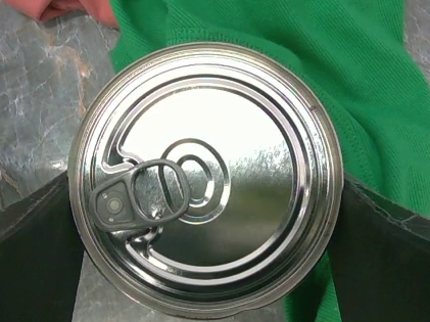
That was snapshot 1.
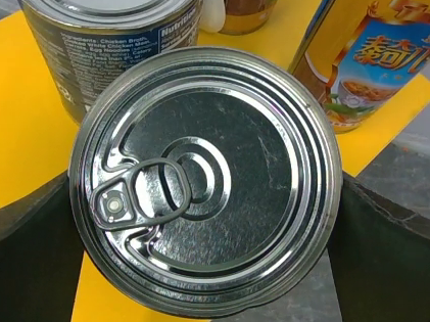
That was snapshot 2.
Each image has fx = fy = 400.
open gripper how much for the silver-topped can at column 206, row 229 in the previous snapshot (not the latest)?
Around 8.3 cm
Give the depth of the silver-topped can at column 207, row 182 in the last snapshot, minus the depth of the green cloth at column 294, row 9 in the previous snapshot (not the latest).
-7.4 cm
